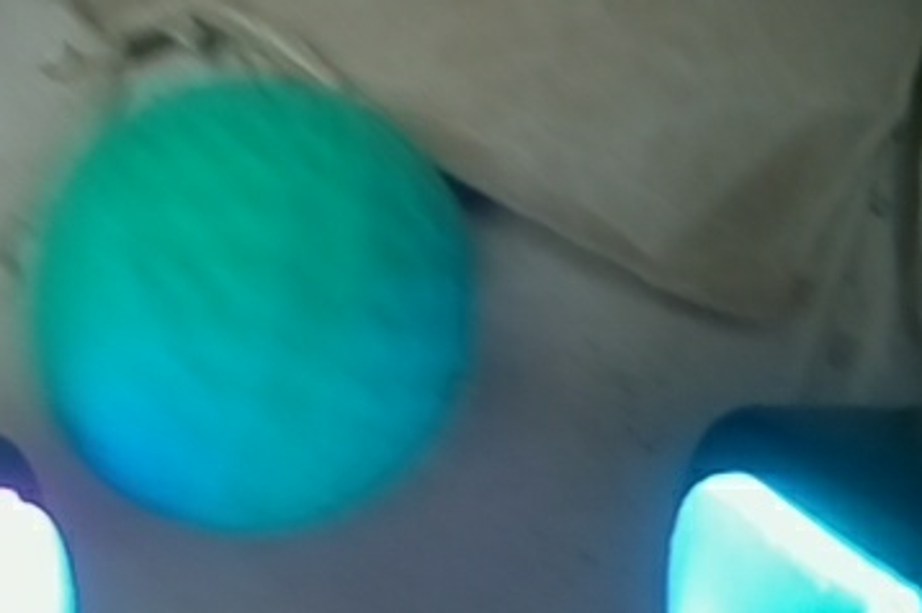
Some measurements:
the green ball grasp width = 0.035 m
the green ball z-depth = 0.062 m
